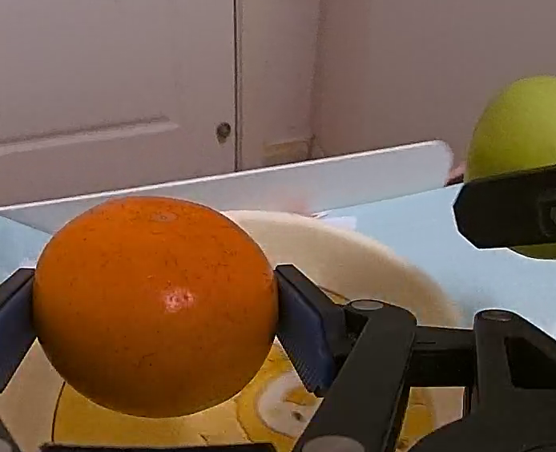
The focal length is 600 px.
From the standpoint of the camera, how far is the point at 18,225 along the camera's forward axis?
0.277 meters

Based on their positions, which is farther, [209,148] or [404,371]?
[209,148]

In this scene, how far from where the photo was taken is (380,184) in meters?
0.345

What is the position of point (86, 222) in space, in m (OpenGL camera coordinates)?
(-0.043, 0.000, -0.129)

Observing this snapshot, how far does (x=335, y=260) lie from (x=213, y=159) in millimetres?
1172

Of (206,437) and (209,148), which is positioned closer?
(206,437)

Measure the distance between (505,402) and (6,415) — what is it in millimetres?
193

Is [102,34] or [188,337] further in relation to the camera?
[102,34]

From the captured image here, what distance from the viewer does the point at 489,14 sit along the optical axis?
69.9cm

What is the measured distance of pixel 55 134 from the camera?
48.95 inches

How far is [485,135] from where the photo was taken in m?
0.159

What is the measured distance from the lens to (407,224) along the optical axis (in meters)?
0.343

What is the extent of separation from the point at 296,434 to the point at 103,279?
0.156 metres

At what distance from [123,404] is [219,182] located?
19.3 cm

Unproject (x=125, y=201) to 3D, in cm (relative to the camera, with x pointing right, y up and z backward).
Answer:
(-3.5, 0.5, -13.4)

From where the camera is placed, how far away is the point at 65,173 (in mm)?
1331

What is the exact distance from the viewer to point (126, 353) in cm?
11.8
